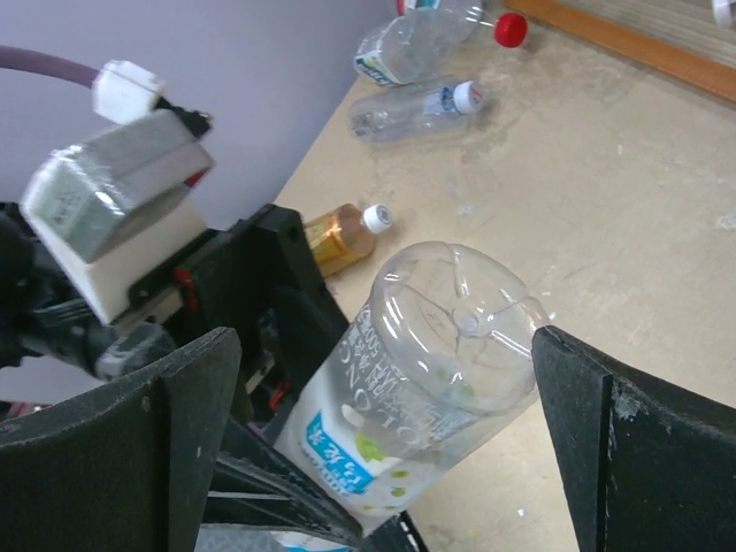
Out of point 362,404 and point 445,219, closest to the camera is point 362,404.
Point 452,232 sits deeper in the scene than point 636,357, by 161 mm.
Relative to the camera, point 244,105 is deeper than point 633,99 by 294 mm.
Point 623,119 lies at roughly 428 mm from the camera.
